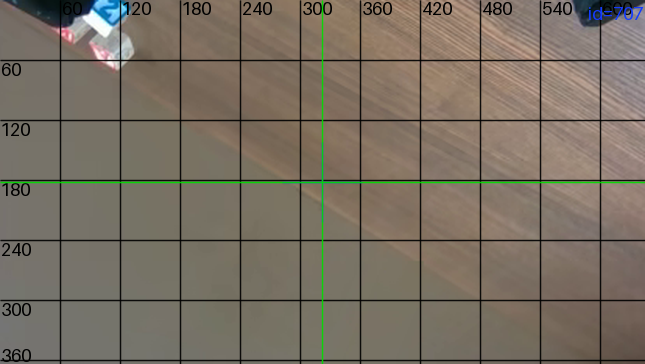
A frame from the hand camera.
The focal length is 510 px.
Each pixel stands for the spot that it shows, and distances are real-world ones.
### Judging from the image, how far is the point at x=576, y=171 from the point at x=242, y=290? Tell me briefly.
Around 14.8 in, point to point.

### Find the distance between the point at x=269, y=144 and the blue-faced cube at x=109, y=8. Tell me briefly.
It's about 8.5 in.

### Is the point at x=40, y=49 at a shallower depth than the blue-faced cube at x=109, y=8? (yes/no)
no

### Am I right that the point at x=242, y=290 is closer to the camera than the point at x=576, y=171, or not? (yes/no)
no

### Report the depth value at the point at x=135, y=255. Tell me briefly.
Maybe 22.6 in.

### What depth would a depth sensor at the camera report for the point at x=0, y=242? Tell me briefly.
Roughly 21.6 in from the viewpoint.

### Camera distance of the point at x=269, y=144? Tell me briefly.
23.1 in from the camera.

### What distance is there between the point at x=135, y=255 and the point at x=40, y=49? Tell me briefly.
Around 11.9 in, point to point.

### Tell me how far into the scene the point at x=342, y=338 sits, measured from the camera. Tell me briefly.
It's roughly 23.2 in from the lens.

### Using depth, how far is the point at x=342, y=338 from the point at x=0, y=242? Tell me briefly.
15.5 in or so.

